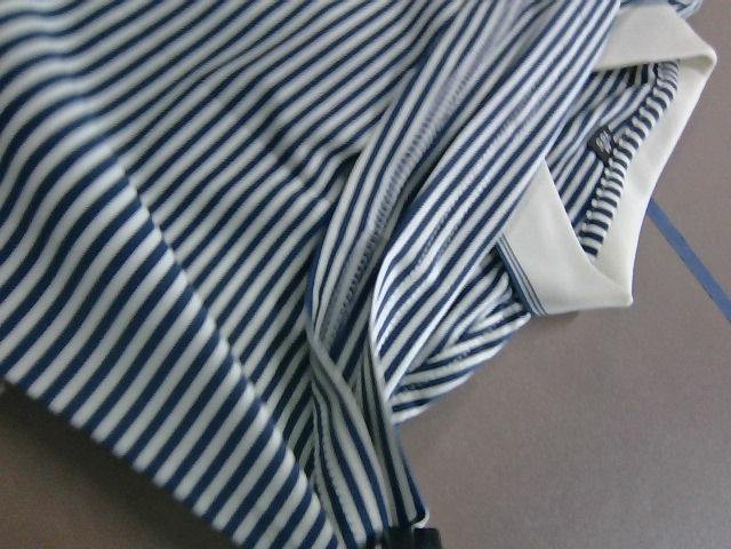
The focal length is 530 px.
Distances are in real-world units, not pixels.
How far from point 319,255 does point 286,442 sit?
6.3cm

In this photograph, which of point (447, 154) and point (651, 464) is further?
point (651, 464)

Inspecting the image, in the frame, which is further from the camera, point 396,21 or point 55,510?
point 396,21

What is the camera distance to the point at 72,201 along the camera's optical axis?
147 mm

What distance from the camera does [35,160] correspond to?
0.483ft

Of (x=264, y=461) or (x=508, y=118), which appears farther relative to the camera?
(x=508, y=118)

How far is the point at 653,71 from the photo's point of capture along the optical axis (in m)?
0.266

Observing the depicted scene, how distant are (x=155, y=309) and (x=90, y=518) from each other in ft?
0.203

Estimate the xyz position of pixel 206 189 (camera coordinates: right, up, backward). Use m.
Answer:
(-0.054, 0.028, -0.177)

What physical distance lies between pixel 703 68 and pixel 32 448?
1.116ft

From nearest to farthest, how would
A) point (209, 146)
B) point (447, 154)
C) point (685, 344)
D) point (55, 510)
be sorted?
point (55, 510) → point (209, 146) → point (447, 154) → point (685, 344)

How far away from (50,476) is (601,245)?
0.218 metres

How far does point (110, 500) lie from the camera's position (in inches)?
5.99

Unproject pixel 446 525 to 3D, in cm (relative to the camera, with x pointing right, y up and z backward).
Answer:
(2.9, -9.2, -19.2)

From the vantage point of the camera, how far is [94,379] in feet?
0.487

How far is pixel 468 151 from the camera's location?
0.669 ft

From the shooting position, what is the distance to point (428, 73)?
0.205 m

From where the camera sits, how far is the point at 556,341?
0.744 ft

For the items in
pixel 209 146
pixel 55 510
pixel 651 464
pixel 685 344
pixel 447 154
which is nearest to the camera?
pixel 55 510

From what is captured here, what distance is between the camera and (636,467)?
0.231m

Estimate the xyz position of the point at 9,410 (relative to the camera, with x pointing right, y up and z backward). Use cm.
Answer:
(-10.0, -3.8, -14.7)

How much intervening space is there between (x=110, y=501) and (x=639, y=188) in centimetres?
25.1

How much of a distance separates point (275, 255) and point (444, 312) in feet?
0.217
